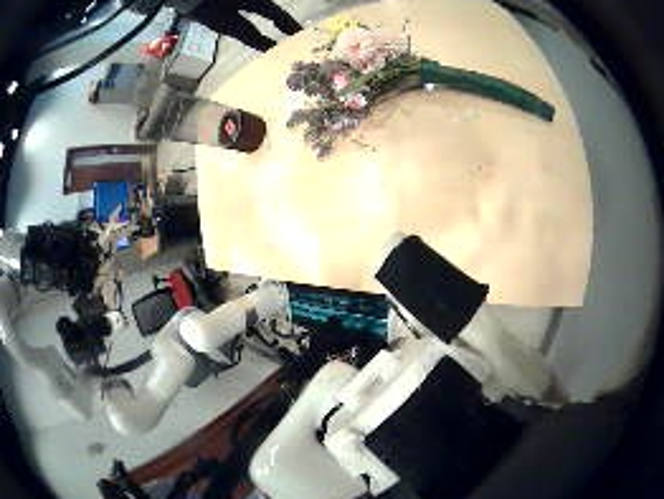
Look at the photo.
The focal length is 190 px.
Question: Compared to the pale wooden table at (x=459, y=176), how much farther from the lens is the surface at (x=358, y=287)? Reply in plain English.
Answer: The surface at (x=358, y=287) is 0.130 meters farther back.

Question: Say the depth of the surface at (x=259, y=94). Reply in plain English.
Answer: It's 0.459 meters away.

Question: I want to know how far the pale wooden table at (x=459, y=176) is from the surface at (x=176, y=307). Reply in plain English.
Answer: It comes to 2.499 meters.

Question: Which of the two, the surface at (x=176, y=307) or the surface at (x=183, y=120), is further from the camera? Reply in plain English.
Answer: The surface at (x=176, y=307), by depth.

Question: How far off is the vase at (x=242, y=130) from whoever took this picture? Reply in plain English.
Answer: It's roughly 0.411 meters from the lens.

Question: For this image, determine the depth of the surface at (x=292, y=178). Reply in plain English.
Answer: The camera is 0.456 meters from the surface at (x=292, y=178).

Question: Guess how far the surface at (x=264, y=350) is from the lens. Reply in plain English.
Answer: The surface at (x=264, y=350) sits about 1.853 meters away.

